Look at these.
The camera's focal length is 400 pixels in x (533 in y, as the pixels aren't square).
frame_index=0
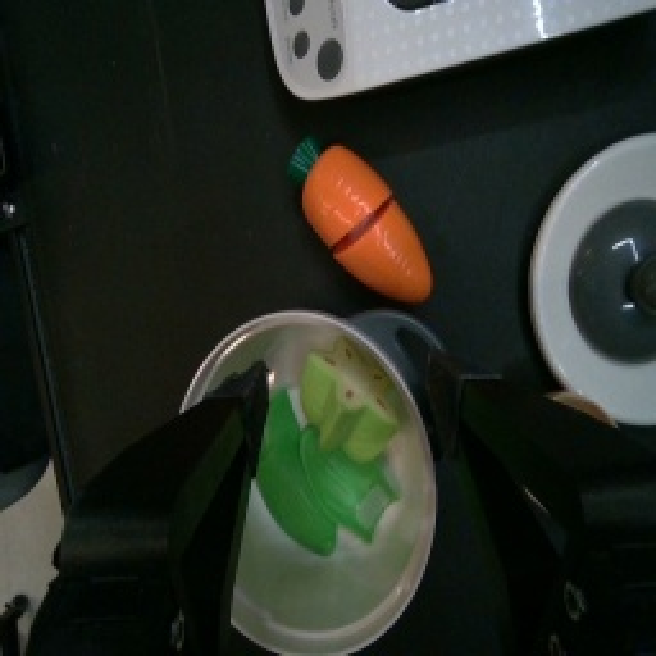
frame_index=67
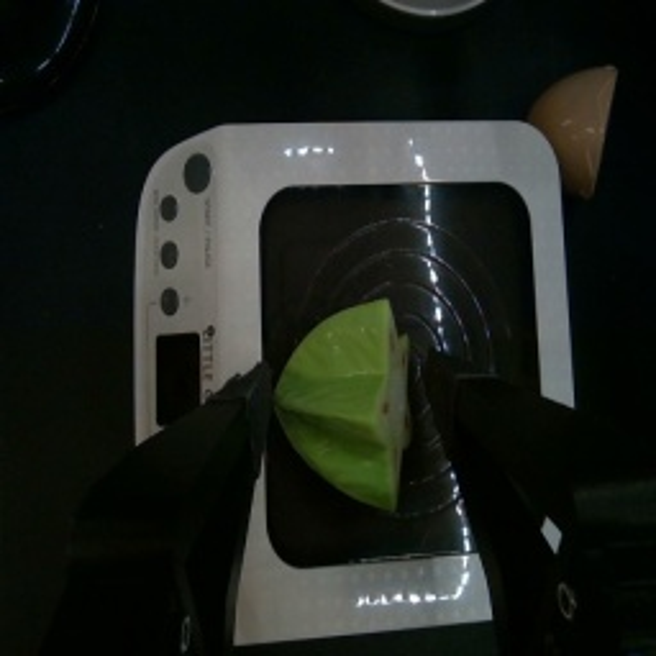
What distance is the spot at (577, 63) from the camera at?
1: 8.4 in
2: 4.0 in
1
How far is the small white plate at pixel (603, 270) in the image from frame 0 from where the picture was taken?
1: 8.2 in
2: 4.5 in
1
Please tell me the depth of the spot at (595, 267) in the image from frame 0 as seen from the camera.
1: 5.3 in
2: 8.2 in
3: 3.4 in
2
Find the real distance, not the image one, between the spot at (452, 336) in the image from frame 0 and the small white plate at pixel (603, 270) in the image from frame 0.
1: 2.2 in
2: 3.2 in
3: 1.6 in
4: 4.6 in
2
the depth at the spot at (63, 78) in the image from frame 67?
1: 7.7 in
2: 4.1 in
1
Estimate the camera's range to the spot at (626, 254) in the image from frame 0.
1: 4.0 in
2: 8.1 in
2
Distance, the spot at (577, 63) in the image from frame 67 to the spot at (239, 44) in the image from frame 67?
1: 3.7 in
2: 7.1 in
2
